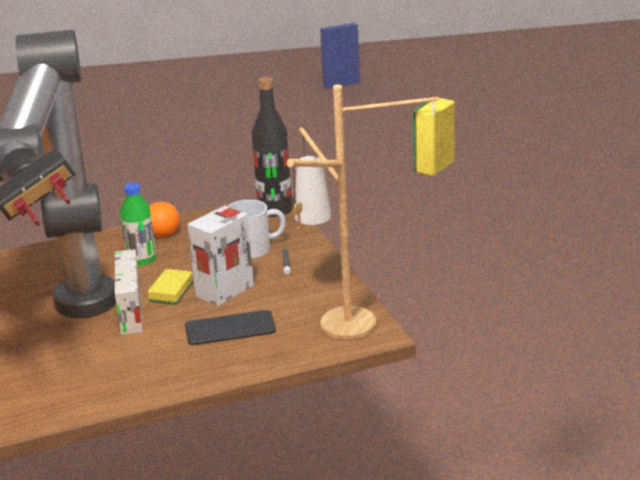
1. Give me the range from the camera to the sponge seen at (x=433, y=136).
1.98 m
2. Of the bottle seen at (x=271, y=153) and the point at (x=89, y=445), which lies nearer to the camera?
The bottle seen at (x=271, y=153)
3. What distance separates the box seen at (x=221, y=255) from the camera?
2.22 m
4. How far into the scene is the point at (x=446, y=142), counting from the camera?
2.02 m
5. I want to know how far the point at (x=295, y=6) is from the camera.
5.53 m
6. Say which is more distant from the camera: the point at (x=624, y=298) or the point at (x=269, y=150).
The point at (x=624, y=298)
